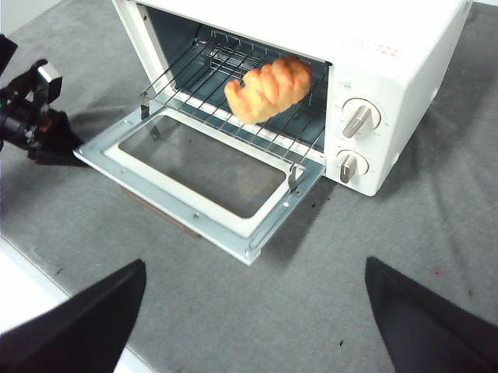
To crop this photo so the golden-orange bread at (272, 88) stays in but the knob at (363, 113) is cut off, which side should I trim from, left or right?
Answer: right
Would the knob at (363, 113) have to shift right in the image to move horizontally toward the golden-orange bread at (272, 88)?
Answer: no
